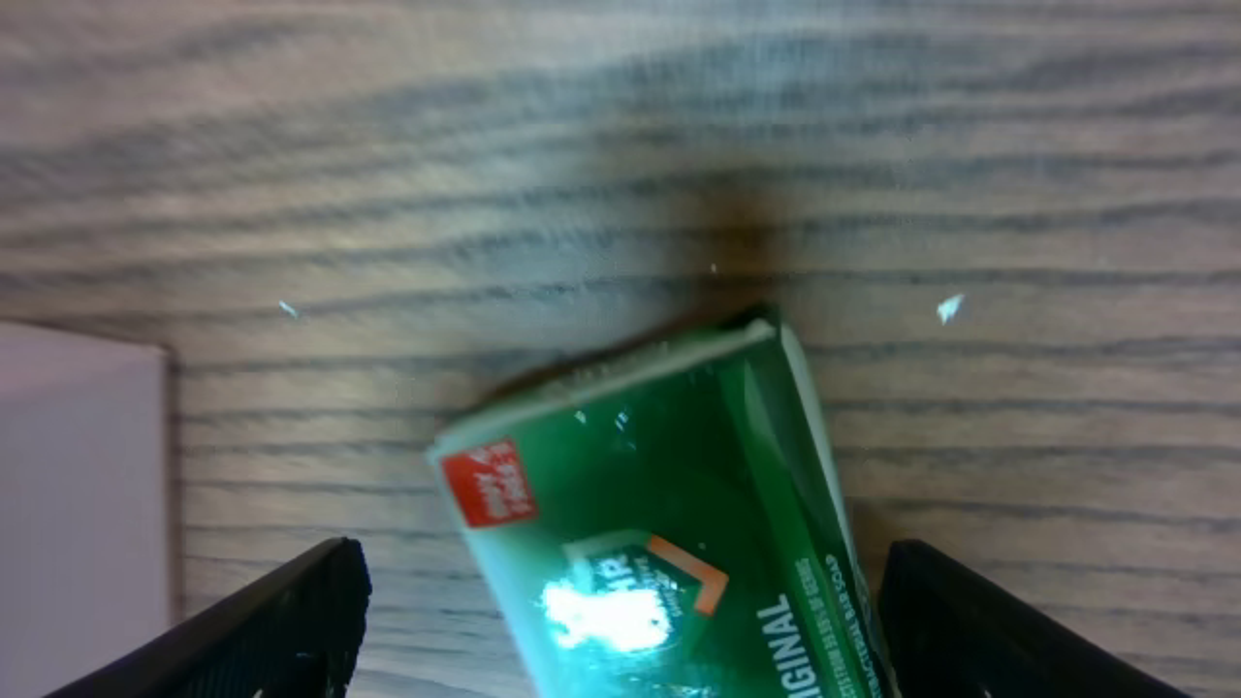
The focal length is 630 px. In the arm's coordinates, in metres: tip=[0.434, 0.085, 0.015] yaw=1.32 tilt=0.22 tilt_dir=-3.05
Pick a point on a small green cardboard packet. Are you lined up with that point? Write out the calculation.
Small green cardboard packet: pixel (638, 487)
Going straight down, the gripper lands at: (613, 577)
Offset right in the picture ~ 0.004 m
Offset up in the picture ~ 0.018 m
Picture right, in the arm's axes = (cos(yaw), sin(yaw)) = (cos(1.32), sin(1.32)) = (0.248, 0.969)
Picture up, in the arm's axes = (-sin(yaw), cos(yaw)) = (-0.969, 0.248)
Move = offset right * picture right + offset up * picture up = 0.004 * (0.248, 0.969) + 0.018 * (-0.969, 0.248) = (-0.016, 0.008) m
New position = tip + move = (0.434, 0.085) + (-0.016, 0.008) = (0.418, 0.093) m
Length of the move = sqrt((-0.016)**2 + 0.008**2) = 0.018 m
Lined up (within 0.02 m)? 0.018 < 0.02, so yes
